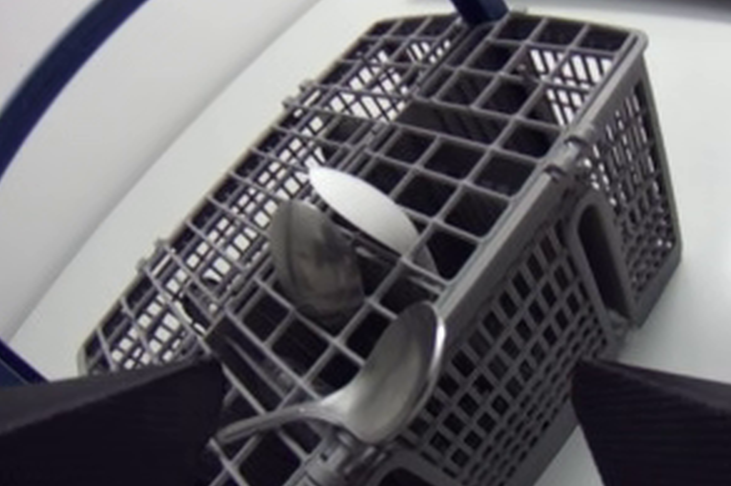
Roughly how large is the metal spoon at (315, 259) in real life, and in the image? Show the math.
Physical size: about 3.2 cm
Opposite edges: (301, 203), (330, 319)
Size in pixels = sqrt((330 - 301)^2 + (319 - 203)^2) = 120 px
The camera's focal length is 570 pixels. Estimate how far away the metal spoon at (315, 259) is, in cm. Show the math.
Distance from the camera = focal length * physical size / size in pixels = 570 * 3.2 / 120 = 15.2 cm
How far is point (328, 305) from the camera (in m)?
0.150
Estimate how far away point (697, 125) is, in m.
0.281
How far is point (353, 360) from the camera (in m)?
0.143
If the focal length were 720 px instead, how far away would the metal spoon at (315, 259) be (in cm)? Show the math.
Distance from the camera = focal length * physical size / size in pixels = 720 * 3.2 / 120 = 19.2 cm
